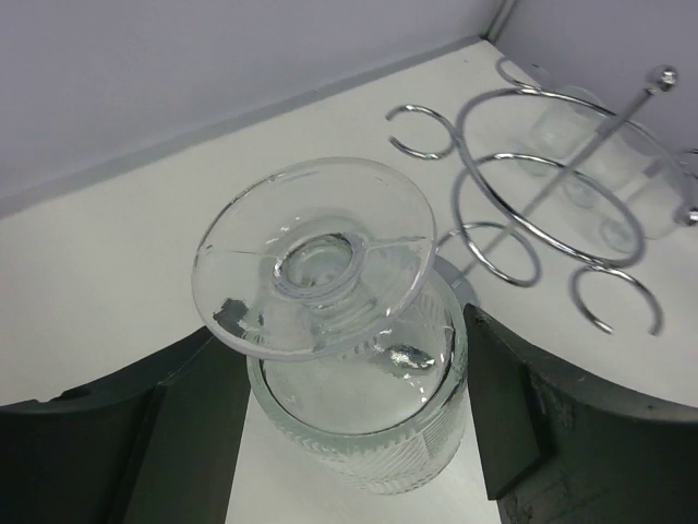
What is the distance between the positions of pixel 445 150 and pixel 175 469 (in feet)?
1.914

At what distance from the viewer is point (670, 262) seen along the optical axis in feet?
1.982

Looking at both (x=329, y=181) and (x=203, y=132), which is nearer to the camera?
(x=329, y=181)

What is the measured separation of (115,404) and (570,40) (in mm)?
885

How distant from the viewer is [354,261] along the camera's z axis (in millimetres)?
100

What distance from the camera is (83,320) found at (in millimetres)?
376

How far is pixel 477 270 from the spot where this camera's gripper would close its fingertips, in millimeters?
391

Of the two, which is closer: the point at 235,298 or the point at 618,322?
the point at 235,298

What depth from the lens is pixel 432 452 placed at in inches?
5.23

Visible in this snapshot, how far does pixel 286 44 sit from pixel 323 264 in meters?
0.507

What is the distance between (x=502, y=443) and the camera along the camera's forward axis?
10.2cm

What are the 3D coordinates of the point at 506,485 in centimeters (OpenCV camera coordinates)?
(3.6, 5.3, 10.0)

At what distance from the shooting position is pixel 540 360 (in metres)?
0.094

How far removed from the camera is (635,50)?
2.213ft

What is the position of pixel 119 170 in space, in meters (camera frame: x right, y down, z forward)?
(-0.259, -0.101, 0.465)

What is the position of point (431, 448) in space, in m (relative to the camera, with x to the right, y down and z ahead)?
(0.023, 0.057, 0.129)

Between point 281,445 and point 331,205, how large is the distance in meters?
0.312

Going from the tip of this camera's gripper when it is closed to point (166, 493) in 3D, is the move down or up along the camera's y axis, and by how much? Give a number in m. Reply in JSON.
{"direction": "down", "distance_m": 0.026}

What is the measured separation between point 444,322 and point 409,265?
0.132 ft

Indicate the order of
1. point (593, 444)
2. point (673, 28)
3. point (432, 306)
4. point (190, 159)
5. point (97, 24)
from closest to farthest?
point (593, 444) < point (432, 306) < point (97, 24) < point (190, 159) < point (673, 28)

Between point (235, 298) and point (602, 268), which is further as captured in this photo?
point (602, 268)

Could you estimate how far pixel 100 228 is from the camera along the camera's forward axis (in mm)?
424

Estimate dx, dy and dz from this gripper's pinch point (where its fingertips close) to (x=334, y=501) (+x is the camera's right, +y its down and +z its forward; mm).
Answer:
(-18, 179, 202)

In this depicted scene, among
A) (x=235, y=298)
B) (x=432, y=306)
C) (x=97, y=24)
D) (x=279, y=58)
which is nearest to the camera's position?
(x=235, y=298)

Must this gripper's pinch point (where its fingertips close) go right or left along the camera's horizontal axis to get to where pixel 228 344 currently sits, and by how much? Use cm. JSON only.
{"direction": "left", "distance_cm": 2.9}

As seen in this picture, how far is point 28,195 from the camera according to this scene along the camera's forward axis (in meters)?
0.425

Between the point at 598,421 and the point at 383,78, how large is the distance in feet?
2.209
